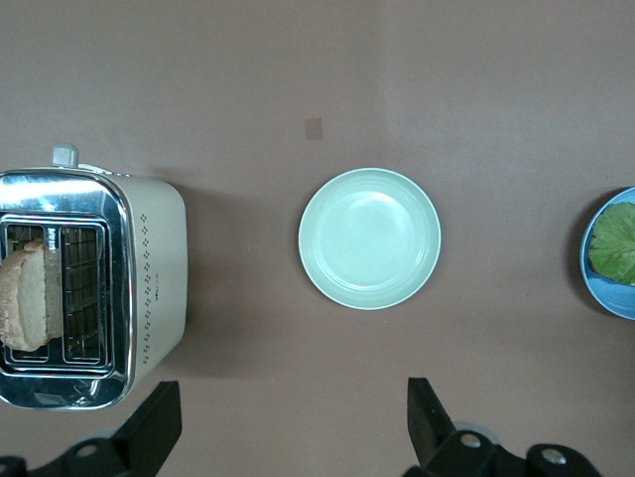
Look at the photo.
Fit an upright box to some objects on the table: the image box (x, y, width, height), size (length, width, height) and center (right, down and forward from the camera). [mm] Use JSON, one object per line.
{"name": "light green plate", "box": [299, 168, 143, 142], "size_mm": [196, 194, 19], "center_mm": [74, 1, 551]}

